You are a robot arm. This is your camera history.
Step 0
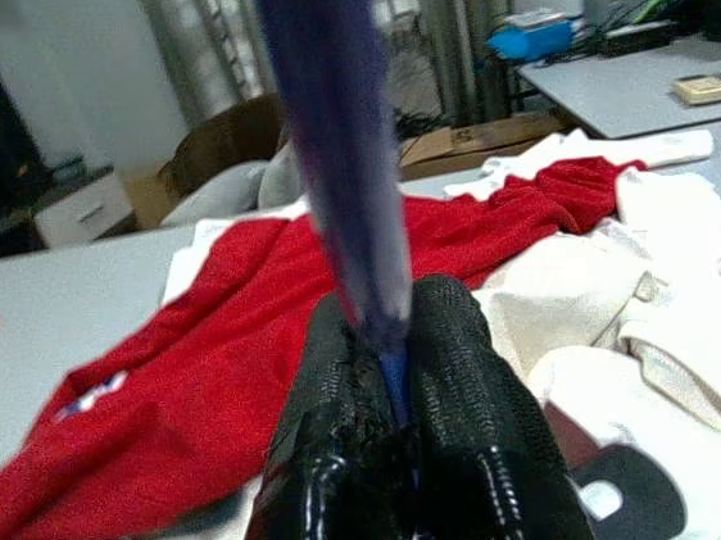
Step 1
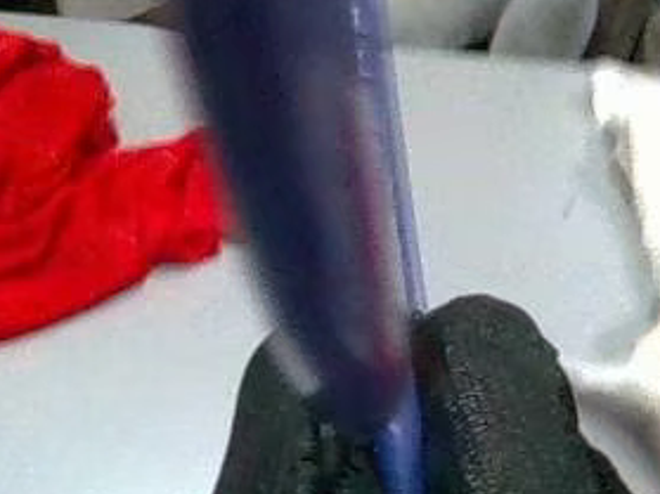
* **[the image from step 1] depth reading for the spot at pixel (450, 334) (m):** 0.079
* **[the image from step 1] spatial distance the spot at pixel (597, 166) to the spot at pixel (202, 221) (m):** 0.262
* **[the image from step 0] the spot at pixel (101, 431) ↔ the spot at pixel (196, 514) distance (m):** 0.059
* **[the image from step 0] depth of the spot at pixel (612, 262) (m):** 0.308
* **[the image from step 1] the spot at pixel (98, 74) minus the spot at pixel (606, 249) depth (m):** 0.121
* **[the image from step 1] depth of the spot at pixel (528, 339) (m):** 0.080
